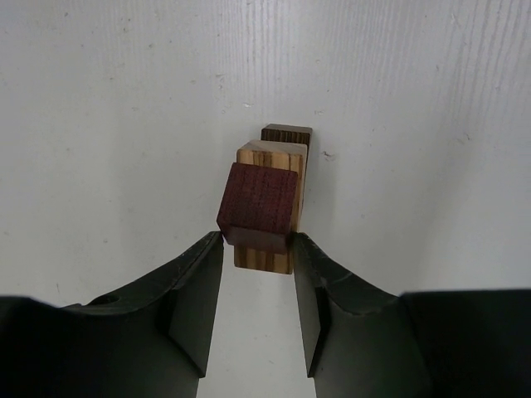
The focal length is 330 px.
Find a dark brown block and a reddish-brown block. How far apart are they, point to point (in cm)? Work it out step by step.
Dark brown block: pixel (280, 133), depth ≈ 19.3 cm
Reddish-brown block: pixel (259, 196), depth ≈ 13.6 cm
Offset in the image plane ≈ 4.1 cm
Depth offset = 19.3 - 13.6 = 5.7 cm
Distance = √(offset in the image plane² + depth offset²) = √(4.1² + 5.7²) = 7.0 cm
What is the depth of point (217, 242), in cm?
13.9
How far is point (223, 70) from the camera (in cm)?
21.4
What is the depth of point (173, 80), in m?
0.222
